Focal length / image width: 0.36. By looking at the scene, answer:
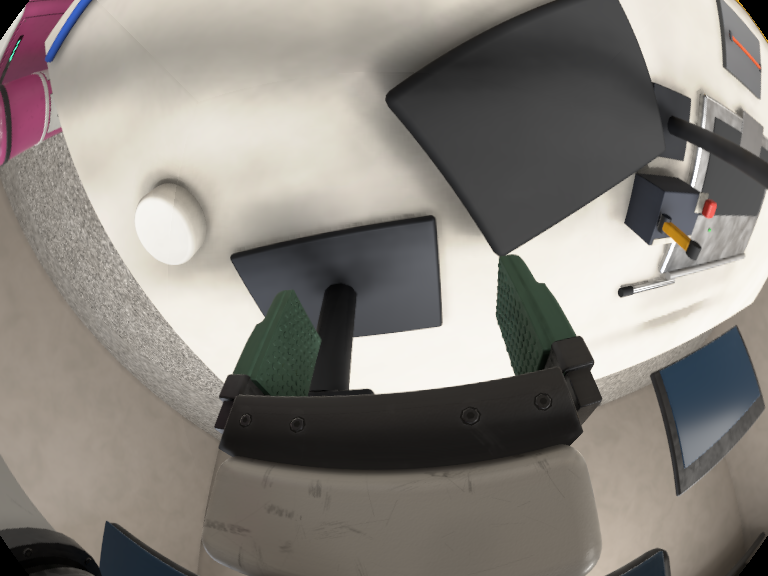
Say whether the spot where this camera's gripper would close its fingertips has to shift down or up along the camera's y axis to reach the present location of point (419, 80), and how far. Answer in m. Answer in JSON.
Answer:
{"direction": "up", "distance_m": 0.163}

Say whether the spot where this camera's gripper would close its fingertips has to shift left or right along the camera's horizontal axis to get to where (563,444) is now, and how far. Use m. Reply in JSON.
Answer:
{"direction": "right", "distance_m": 0.034}

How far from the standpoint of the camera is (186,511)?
2.18 metres

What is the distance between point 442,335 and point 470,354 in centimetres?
8.4

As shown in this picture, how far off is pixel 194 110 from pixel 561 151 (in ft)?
1.20

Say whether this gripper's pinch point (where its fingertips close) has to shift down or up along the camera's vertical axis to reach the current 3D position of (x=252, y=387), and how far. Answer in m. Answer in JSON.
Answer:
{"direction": "down", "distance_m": 0.029}

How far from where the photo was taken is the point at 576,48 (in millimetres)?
126

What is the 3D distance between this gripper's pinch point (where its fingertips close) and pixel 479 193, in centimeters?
15.3

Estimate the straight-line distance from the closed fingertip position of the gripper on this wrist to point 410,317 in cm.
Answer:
25.5

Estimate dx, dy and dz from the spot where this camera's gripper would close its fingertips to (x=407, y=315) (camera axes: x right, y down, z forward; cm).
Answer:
(2.5, 3.1, 24.8)

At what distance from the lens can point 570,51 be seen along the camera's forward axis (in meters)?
0.13

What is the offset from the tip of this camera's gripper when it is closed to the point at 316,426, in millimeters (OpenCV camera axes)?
(-24, 27, -69)

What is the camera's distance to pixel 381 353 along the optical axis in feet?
1.50

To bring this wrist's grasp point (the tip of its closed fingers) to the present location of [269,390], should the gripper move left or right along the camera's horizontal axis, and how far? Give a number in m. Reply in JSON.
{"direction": "left", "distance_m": 0.051}

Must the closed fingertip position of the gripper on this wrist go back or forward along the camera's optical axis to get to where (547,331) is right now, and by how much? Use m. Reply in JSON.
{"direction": "back", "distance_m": 0.056}

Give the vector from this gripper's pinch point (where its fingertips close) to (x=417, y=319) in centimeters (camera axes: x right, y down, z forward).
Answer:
(4.0, 3.7, 25.4)

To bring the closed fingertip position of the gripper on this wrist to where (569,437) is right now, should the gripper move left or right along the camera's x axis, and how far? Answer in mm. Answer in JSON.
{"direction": "right", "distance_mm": 33}

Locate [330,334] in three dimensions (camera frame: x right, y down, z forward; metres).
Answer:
(-0.055, 0.048, 0.277)

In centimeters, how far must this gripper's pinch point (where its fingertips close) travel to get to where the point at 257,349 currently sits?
6.8

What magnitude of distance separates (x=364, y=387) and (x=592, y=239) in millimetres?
487
